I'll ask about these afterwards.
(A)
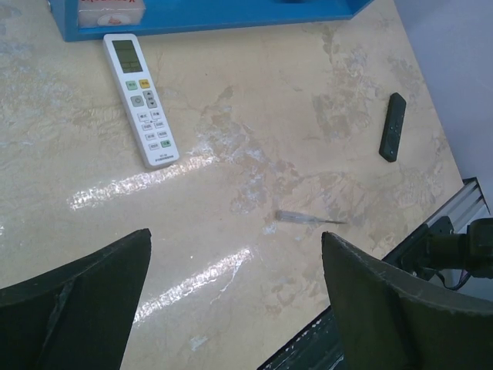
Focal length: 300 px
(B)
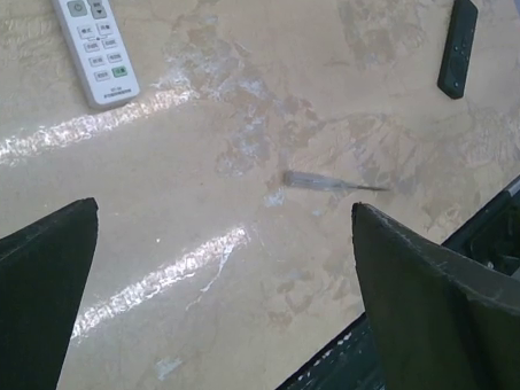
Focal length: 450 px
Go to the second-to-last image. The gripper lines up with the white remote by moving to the left.
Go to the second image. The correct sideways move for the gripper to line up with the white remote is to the left.
